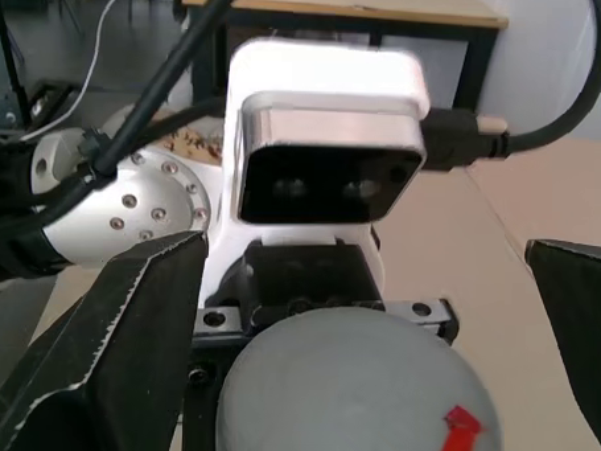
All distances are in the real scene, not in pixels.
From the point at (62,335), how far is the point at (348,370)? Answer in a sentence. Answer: The estimated distance from the point at (348,370) to the point at (62,335) is 2.0 inches.
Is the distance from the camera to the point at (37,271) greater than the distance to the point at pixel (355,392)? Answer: Yes
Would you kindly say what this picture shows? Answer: The picture shows a close view of robotic equipment with a camera mounted on it, behind a smooth, rounded grey object with a small red piece on it.
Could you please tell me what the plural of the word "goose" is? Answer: The plural of "goose" is "geese".
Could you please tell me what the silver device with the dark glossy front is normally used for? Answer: It looks like a camera, which is normally used to capture images of what is in front of it.
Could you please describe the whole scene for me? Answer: A rounded grey object with a small red piece on it sits at the bottom of the view, between dark gripper fingers at the left and right edges. Behind it is white and black robotic equipment with a silver camera and black cables. A pale tan surface and a table with a wooden-looking top and dark legs are visible in the background.
